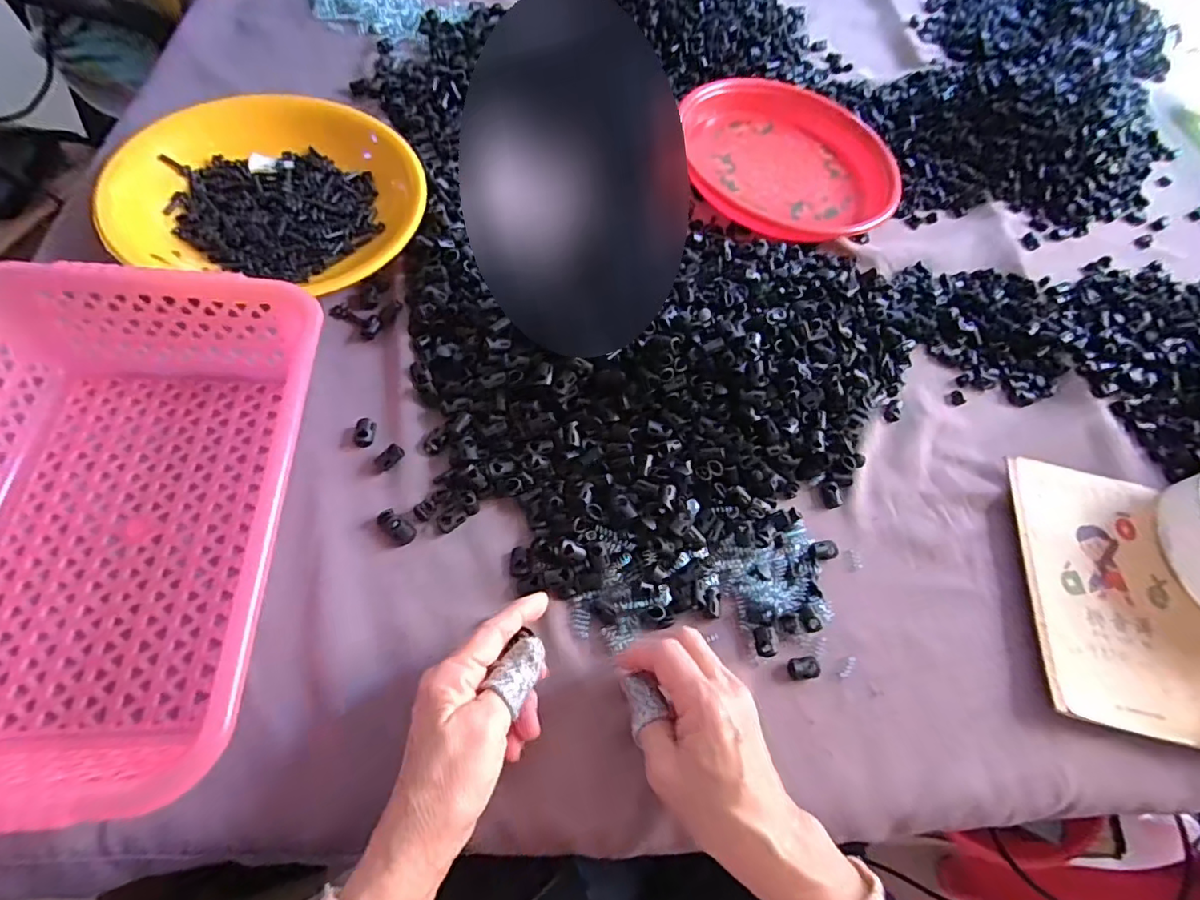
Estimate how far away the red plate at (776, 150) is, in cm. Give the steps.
Edge pixels: (687, 166), (898, 166)
Real size ≈ 23.8 cm
Apparent size = 898 − 687 = 211 px
Focal length ≈ 560 px
Distance = focal length × real size / apparent size = 560 × 23.8 / 211 = 63.2 cm
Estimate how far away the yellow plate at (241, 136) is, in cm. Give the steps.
Edge pixels: (103, 165), (423, 216)
Real size ≈ 28.1 cm
Apparent size = √((423 − 103)² + (216 − 165)²) = 324 px
Distance = focal length × real size / apparent size = 560 × 28.1 / 324 = 48.6 cm
